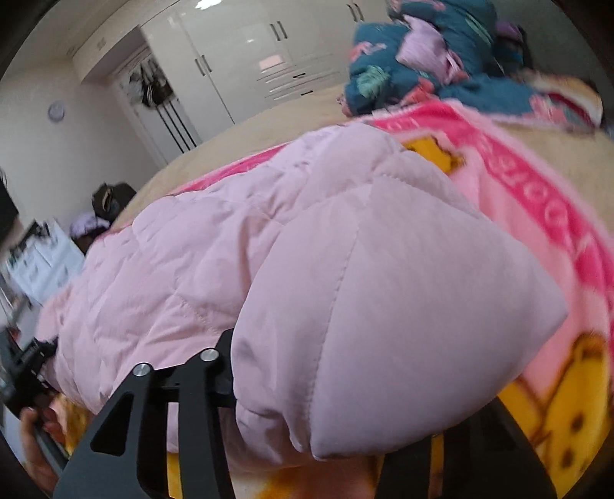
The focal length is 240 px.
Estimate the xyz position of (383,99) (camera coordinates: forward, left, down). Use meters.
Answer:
(0.498, -0.204, -0.400)

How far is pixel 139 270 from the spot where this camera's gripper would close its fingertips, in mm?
142

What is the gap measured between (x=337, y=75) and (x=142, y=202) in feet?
6.88

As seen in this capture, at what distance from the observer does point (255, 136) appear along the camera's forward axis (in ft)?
2.60

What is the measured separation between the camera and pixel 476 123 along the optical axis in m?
0.30

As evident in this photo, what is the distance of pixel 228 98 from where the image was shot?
1.87 metres

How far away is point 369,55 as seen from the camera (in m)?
0.50

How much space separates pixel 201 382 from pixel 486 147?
1.318ft

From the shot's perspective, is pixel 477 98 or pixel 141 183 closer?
pixel 477 98

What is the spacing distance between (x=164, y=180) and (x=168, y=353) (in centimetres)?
109.3

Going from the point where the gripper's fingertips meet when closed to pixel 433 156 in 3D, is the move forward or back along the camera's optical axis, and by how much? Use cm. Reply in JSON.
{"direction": "forward", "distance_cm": 14.2}

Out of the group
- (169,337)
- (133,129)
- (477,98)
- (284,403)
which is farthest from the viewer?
(133,129)

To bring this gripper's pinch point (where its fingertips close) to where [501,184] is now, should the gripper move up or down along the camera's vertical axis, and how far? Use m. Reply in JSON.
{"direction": "up", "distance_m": 0.115}

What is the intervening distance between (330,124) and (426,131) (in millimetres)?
311

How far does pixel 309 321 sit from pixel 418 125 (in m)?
0.47

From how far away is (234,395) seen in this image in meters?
0.06

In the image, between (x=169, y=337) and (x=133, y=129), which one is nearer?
(x=169, y=337)

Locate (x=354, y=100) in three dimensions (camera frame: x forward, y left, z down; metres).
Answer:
(0.504, -0.127, -0.390)

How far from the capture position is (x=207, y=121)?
1989 mm

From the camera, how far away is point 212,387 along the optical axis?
6.2 centimetres

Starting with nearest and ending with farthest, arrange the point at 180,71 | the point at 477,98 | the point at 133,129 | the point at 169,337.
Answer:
the point at 169,337 < the point at 477,98 < the point at 180,71 < the point at 133,129

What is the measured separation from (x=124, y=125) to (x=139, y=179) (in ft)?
2.74

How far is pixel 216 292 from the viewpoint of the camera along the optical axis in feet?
0.41

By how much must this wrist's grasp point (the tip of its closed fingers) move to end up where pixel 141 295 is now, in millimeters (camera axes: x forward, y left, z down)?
(6, 117, -6)

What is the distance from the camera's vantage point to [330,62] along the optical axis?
68.10 inches

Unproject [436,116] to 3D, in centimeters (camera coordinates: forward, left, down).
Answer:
(38.0, -27.9, -28.9)

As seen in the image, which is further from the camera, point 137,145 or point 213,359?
point 137,145
